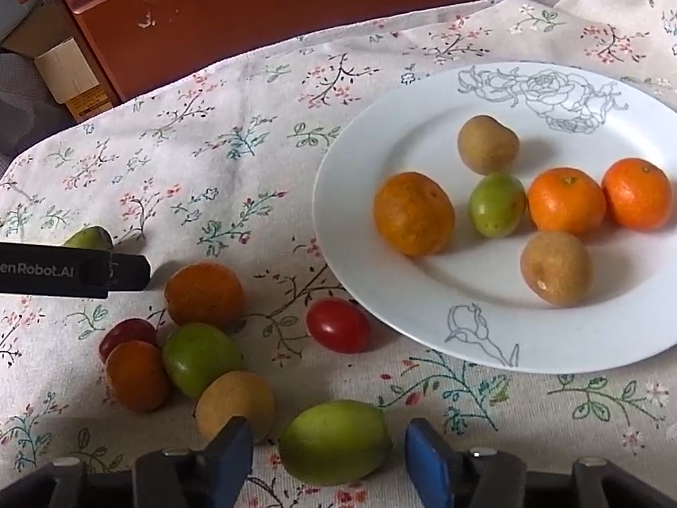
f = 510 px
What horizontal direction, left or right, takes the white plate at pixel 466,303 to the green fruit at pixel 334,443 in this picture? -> left
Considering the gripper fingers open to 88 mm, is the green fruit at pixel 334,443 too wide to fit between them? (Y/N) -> N
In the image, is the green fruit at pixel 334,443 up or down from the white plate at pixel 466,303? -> down
